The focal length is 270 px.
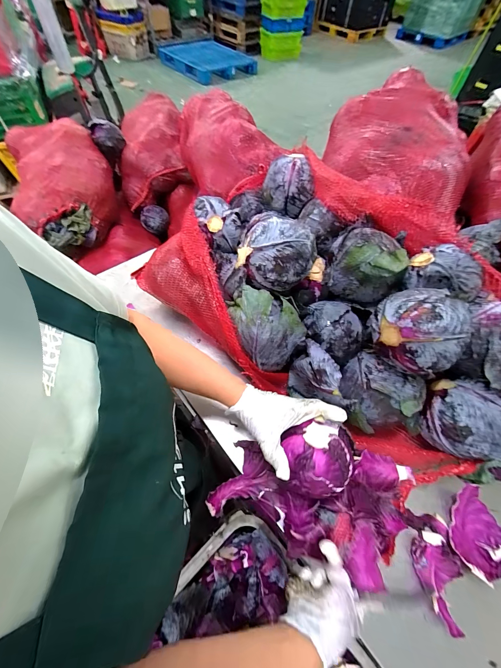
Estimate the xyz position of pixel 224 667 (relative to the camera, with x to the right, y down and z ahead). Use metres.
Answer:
(-0.025, 0.326, 0.261)

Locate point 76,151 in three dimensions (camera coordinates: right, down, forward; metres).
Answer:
(-0.656, -0.687, 1.006)

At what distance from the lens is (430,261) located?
1.486 ft

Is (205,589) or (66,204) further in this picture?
(66,204)

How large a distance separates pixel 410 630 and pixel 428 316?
435 mm

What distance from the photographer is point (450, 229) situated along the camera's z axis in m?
0.478

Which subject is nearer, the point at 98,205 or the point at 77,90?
the point at 98,205

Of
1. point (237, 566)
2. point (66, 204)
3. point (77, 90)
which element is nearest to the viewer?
point (237, 566)

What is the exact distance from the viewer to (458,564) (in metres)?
0.391

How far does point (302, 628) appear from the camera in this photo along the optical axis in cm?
30.4

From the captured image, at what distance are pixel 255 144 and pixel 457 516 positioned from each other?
3.342 feet

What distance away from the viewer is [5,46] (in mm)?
1315

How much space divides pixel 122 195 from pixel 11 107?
3.172 feet

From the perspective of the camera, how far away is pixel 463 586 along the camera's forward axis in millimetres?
399

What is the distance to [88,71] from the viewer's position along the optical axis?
1679 millimetres

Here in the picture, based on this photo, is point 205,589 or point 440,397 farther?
point 205,589

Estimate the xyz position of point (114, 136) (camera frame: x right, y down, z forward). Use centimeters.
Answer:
(-53.7, -78.2, 105.6)

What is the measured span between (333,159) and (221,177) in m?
0.353

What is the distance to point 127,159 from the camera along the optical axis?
1133mm

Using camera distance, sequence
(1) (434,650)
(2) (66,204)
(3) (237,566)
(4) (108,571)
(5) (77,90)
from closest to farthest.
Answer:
(4) (108,571) → (1) (434,650) → (3) (237,566) → (2) (66,204) → (5) (77,90)

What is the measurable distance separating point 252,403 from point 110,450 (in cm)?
23.2

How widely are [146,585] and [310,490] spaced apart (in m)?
0.240

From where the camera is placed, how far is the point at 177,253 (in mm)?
530
